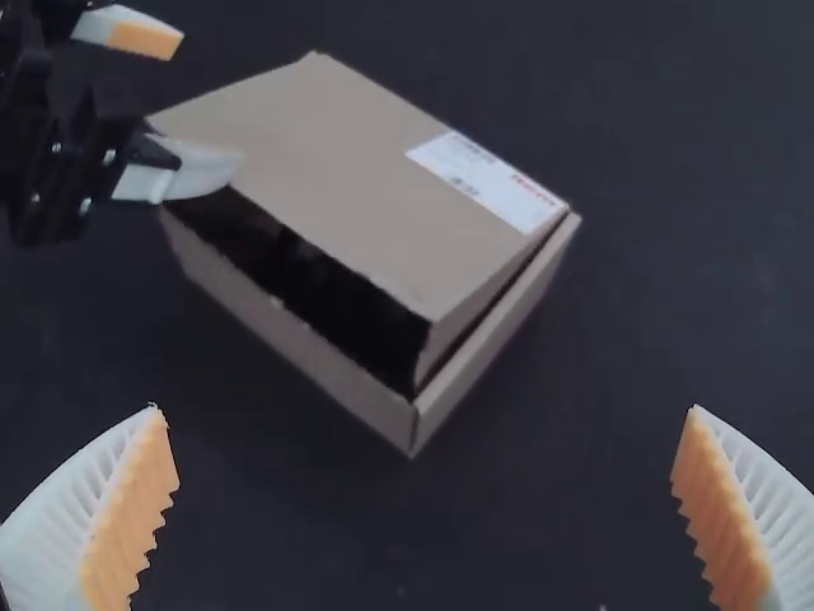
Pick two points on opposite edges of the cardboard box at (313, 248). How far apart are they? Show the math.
Actual size ≈ 15.5 cm
Edge pixels: (251, 329), (420, 112)
Size in pixels = √((420 − 251)² + (329 − 112)²) = 275 px
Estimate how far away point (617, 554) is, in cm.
36.1
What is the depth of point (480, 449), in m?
0.383
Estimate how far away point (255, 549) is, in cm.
36.8
